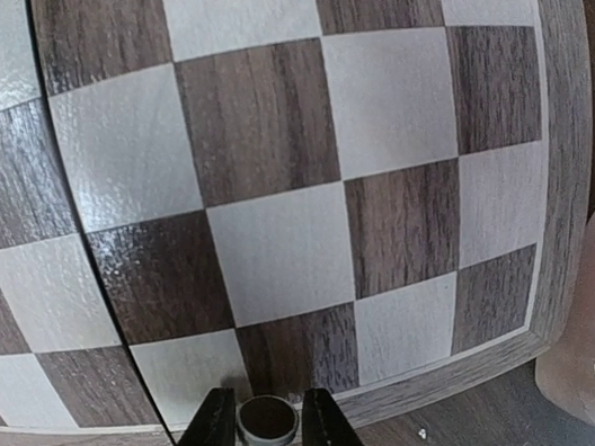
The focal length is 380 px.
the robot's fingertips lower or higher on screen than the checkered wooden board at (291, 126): lower
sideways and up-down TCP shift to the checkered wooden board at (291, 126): right by 0.4 centimetres; up by 7.0 centimetres
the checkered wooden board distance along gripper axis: 1.3 centimetres
